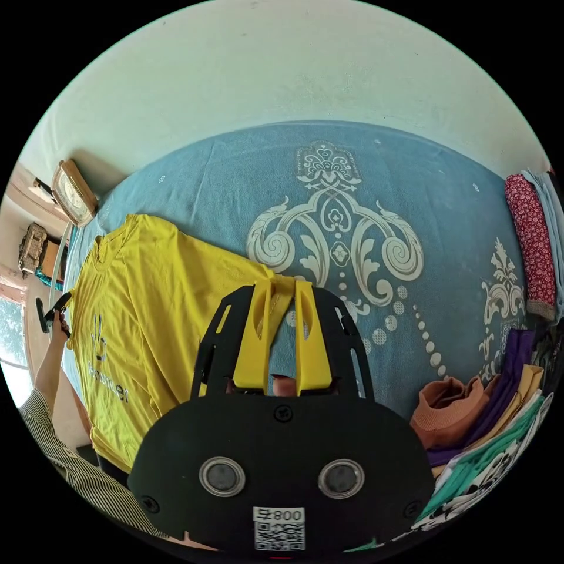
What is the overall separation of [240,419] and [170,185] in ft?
1.676

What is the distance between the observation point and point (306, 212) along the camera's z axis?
25.0 cm

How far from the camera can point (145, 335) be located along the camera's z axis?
24.7 centimetres

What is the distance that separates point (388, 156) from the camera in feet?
0.824

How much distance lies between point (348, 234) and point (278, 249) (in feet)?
0.361

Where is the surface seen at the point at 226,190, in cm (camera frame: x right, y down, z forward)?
(-11.7, -19.3, 28.6)

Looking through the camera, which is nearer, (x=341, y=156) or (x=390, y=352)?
(x=390, y=352)

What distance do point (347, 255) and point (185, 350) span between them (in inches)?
11.73

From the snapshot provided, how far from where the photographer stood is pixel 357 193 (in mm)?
244

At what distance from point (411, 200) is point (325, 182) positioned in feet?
0.552

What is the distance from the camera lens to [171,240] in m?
0.281

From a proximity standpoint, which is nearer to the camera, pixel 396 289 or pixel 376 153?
pixel 396 289

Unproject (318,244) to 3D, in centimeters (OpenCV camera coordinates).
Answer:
(5.1, -6.3, 23.7)

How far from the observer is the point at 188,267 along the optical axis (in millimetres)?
261

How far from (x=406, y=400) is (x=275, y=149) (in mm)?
529

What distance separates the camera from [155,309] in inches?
10.10

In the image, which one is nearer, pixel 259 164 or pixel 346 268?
pixel 346 268

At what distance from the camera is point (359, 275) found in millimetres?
219

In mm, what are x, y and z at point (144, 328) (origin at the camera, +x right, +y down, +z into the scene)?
(-278, 82, 251)

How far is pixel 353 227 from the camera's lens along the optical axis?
23.4 centimetres

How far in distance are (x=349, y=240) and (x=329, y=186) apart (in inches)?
4.40
